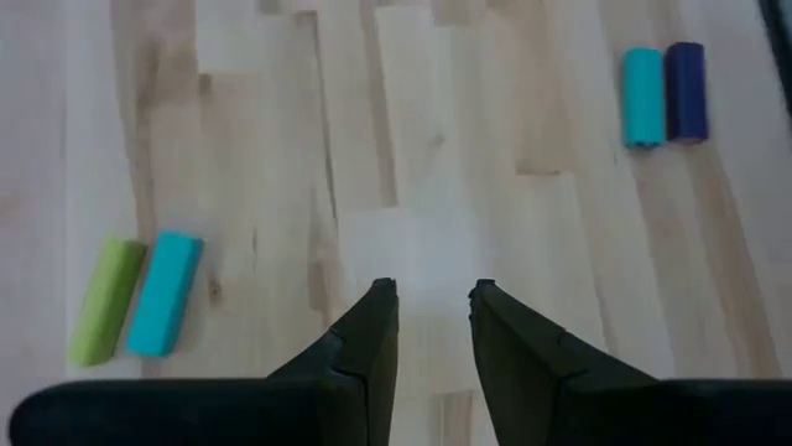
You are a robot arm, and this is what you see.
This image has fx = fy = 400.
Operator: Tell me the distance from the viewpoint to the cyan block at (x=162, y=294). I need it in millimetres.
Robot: approximately 244 millimetres
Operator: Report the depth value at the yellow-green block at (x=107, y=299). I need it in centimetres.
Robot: approximately 24.1 centimetres
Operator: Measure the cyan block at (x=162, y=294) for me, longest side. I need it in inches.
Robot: approximately 3.0 inches
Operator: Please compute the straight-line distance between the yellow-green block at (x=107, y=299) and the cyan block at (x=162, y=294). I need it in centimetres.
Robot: approximately 3.2 centimetres
